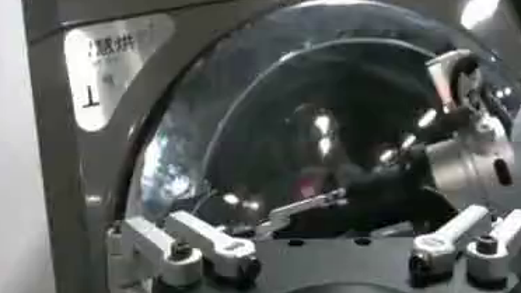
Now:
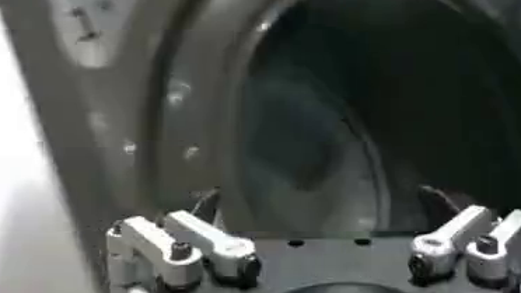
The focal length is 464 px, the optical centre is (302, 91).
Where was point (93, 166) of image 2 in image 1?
[75, 213]
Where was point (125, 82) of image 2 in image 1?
[113, 145]
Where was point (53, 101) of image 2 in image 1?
[56, 154]
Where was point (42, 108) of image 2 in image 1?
[47, 159]
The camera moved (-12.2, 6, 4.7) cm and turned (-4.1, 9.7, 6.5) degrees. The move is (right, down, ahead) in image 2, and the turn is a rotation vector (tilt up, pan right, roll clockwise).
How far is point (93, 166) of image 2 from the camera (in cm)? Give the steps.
Match in image 1: (75, 213)
Lens distortion: small
Without the rotation = (75, 213) rotated by (4.1, -9.7, -6.5) degrees = (-11, 220)
Disparity in x = -11 - 93 = -104 px
Pixels from centre = -11 - 302 = -313 px
Depth = (focal length × move right - pixels from centre × move ahead) / disparity = (464 × (-12.2) - (-313) × 4.7) / (-104) = (-5660.8 - (-1471.1)) / (-104) = -4189.7 / (-104) = 40.3 cm
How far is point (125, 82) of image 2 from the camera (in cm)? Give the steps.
Match in image 1: (113, 145)
Lens distortion: small
Without the rotation = (113, 145) rotated by (4.1, -9.7, -6.5) degrees = (22, 142)
Disparity in x = 22 - 125 = -103 px
Pixels from centre = 22 - 302 = -280 px
Depth = (focal length × move right - pixels from centre × move ahead) / disparity = (464 × (-12.2) - (-280) × 4.7) / (-103) = (-5660.8 - (-1316)) / (-103) = -4344.8 / (-103) = 42.2 cm
